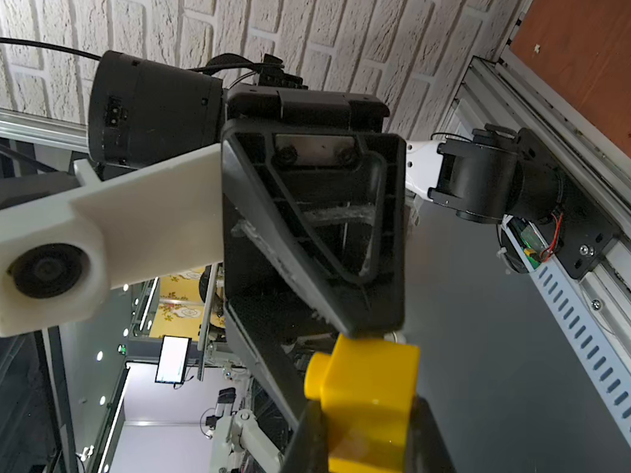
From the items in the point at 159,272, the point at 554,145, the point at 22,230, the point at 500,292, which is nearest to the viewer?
the point at 22,230

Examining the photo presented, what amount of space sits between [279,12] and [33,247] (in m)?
0.556

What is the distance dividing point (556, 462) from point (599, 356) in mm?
118

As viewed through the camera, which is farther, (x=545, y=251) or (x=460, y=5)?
(x=460, y=5)

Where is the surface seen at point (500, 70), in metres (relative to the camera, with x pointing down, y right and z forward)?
(-0.241, 0.288, 0.580)

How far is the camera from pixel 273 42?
2.070ft

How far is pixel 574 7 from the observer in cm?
43.0

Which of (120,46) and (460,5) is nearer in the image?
(460,5)

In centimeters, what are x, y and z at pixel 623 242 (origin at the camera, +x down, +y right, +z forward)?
(0.6, 29.0, 34.8)

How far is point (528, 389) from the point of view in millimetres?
450

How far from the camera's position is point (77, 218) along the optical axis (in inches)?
5.95

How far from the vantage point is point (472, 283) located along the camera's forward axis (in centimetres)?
57.4

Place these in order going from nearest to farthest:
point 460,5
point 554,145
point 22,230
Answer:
point 22,230
point 554,145
point 460,5

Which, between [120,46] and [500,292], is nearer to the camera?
[500,292]

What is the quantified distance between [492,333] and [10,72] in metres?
0.800

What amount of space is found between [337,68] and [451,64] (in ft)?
0.638

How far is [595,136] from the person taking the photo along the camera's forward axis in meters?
0.385

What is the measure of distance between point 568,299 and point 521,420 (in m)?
0.147

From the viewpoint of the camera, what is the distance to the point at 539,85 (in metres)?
0.479

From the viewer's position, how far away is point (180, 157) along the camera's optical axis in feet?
0.547

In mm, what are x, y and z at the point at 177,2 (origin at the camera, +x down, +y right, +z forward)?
(-320, -197, 596)

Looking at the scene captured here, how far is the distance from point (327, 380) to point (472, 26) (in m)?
0.658

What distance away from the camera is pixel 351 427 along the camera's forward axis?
10.0 cm
